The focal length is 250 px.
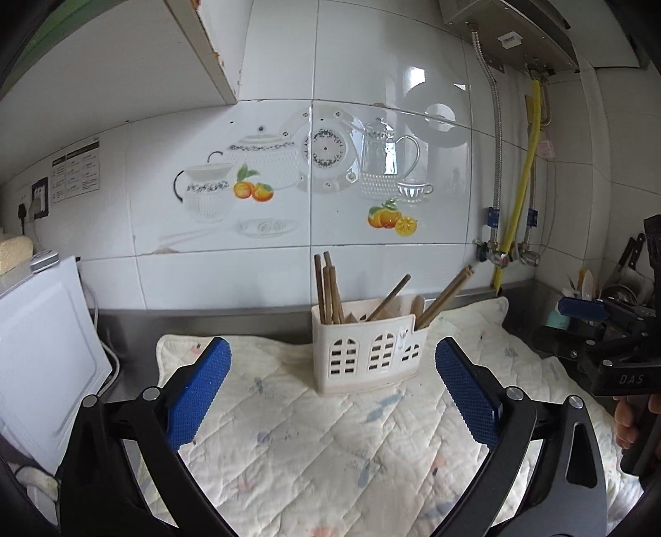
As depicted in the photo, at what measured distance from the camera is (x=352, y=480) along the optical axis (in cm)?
22.8

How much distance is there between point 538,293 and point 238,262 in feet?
2.539

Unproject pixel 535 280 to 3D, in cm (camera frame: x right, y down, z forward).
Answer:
(59.9, 3.8, 57.7)

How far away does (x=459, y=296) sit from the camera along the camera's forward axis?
0.505 meters

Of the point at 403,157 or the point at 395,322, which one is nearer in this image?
the point at 395,322

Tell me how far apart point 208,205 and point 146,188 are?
4.95 inches

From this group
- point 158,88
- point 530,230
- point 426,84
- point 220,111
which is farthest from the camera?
point 530,230

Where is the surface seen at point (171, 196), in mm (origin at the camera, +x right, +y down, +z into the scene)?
(-268, -118, 349)

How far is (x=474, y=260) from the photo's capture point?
514 mm

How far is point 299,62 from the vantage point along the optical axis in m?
0.323

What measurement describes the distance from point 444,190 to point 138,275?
607 mm

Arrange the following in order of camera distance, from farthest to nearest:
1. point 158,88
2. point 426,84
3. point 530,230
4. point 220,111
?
point 530,230
point 426,84
point 220,111
point 158,88

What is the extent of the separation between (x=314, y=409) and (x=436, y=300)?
24.9 centimetres

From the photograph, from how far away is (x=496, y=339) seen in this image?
0.505m

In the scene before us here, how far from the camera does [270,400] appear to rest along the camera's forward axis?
0.360m

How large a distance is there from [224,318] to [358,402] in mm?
266

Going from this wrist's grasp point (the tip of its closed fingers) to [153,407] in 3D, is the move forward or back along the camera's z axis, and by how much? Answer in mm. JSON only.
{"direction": "back", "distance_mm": 75}

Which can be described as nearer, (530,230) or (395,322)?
(395,322)

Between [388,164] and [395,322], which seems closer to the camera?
[395,322]

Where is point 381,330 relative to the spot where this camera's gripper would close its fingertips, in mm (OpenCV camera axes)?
(71, 57, 226)

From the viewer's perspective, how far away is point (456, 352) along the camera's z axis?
9.2 cm

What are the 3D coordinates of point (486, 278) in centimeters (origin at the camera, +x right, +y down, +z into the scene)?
(37.2, 2.6, 53.8)

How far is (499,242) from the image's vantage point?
516 mm

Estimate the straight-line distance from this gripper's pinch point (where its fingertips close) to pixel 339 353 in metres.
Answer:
0.245

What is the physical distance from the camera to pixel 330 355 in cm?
35.5

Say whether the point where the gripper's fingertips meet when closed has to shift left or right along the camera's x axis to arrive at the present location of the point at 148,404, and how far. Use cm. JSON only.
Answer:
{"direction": "left", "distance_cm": 5.8}

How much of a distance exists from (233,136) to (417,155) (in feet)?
1.049
